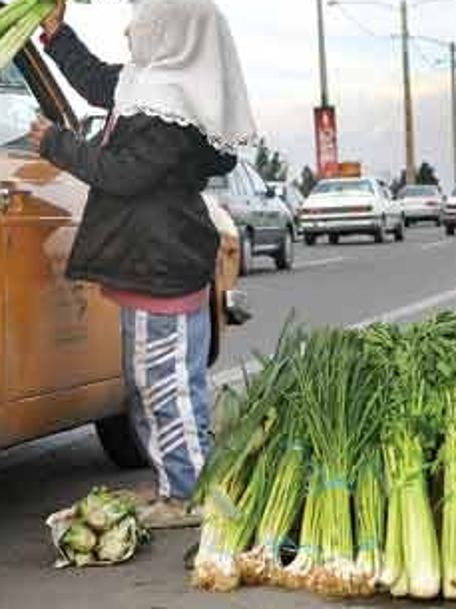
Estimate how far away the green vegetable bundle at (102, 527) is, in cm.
545.7
